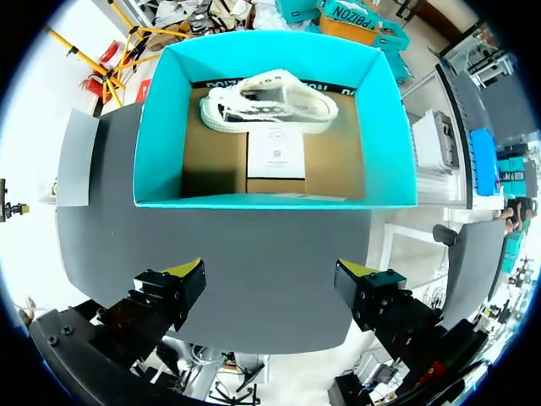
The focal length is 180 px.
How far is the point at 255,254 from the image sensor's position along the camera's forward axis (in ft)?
1.145

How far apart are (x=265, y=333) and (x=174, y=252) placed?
293mm

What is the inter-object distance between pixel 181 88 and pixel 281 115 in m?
0.220

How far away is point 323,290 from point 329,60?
1.557 ft

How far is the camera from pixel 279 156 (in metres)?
0.345

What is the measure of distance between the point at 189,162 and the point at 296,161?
0.219m

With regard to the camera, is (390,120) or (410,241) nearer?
(390,120)

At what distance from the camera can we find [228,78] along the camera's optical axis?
0.307 meters

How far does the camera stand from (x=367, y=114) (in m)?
0.302

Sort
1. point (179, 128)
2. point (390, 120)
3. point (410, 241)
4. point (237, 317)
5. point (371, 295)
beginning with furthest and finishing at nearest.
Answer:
point (410, 241)
point (237, 317)
point (179, 128)
point (390, 120)
point (371, 295)

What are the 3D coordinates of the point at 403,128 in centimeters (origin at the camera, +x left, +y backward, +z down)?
(-20.6, -20.6, -11.2)

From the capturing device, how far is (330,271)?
0.353m

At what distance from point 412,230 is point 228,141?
1341 millimetres

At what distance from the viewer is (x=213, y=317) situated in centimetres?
34.8

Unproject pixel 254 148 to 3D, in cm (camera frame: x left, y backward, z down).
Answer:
(3.5, -34.4, -10.4)

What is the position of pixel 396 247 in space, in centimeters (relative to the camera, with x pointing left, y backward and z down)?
(-95.9, -109.1, 35.6)

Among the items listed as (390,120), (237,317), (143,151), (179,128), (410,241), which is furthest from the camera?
(410,241)

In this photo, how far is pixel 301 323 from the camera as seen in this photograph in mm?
354

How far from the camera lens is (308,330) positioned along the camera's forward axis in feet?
1.163

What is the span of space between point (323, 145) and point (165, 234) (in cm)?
39.3

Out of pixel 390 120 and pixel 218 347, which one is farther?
pixel 218 347

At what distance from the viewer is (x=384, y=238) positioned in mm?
1166
